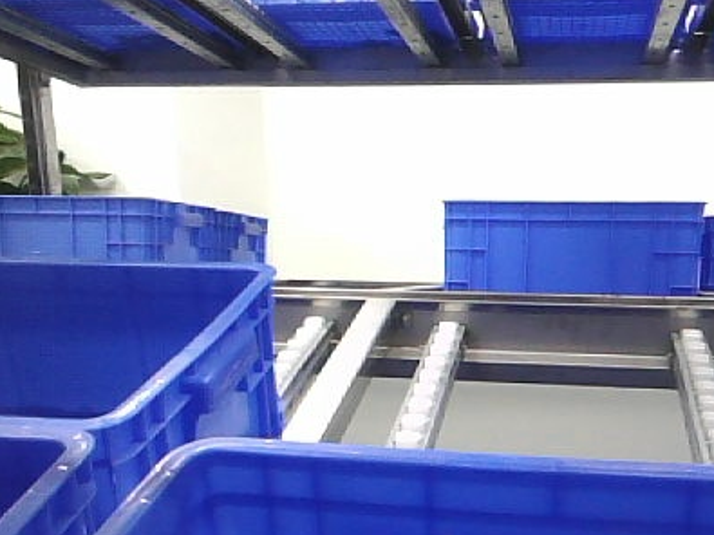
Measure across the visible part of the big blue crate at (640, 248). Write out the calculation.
True size: about 42.2 cm
Edges: (447, 248), (700, 248)
Size in the image = 700 - 447 = 253 px
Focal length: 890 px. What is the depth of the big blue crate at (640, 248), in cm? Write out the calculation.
Distance from the camera = focal length * true size / size in the image = 890 * 42.2 / 253 = 148.5 cm
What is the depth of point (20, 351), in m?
0.892
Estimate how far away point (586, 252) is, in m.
1.504
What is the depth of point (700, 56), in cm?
200.9
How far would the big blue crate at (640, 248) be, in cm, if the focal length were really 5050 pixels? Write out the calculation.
Distance from the camera = focal length * true size / size in the image = 5050 * 42.2 / 253 = 842.3 cm
